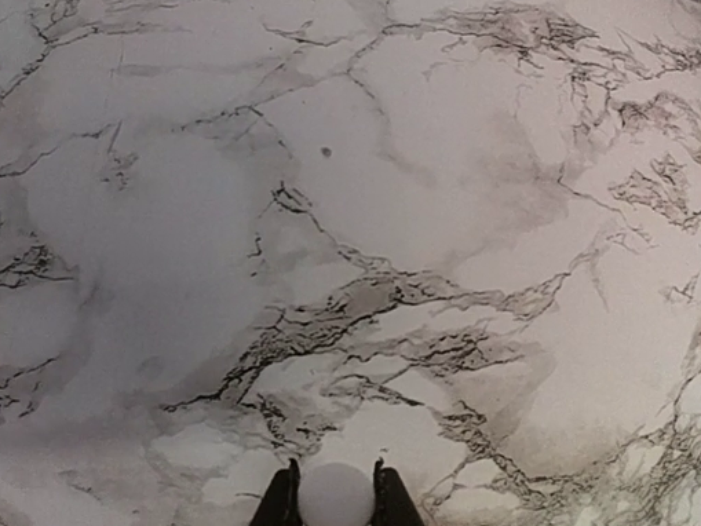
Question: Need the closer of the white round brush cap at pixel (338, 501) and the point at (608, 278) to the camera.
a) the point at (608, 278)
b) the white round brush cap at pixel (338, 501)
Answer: b)

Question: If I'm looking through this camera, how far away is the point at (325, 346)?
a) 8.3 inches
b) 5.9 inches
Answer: b)

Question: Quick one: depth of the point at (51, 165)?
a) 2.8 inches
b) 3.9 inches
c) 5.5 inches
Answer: c)

